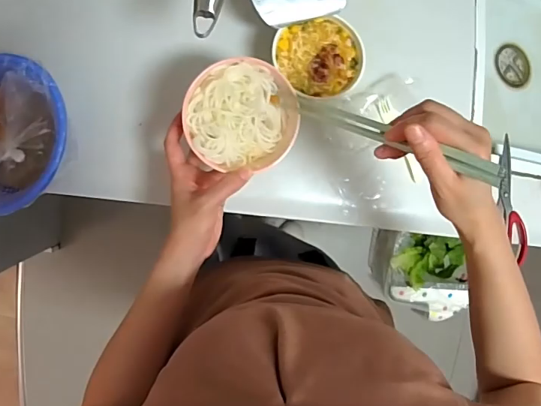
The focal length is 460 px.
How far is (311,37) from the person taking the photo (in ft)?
1.655

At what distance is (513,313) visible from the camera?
371 mm

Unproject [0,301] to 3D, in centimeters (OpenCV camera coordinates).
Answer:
(-83.9, 30.4, 124.0)

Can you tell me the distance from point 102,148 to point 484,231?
42.2cm

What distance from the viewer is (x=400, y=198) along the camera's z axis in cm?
59.2

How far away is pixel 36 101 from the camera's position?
1.539 feet

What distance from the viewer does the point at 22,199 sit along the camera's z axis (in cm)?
45.8

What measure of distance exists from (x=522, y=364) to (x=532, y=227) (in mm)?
294

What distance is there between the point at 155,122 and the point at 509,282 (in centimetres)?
42.1

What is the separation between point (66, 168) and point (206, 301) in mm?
221

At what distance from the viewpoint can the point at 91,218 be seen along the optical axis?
132.2 centimetres

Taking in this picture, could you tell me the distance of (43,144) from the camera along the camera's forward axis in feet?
1.592

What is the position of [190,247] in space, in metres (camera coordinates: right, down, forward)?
(-0.077, 0.043, 0.441)

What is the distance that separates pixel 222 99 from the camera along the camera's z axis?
0.431m

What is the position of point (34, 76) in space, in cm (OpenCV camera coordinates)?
(-26.0, -14.2, 45.2)

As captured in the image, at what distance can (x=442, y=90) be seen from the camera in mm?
1901
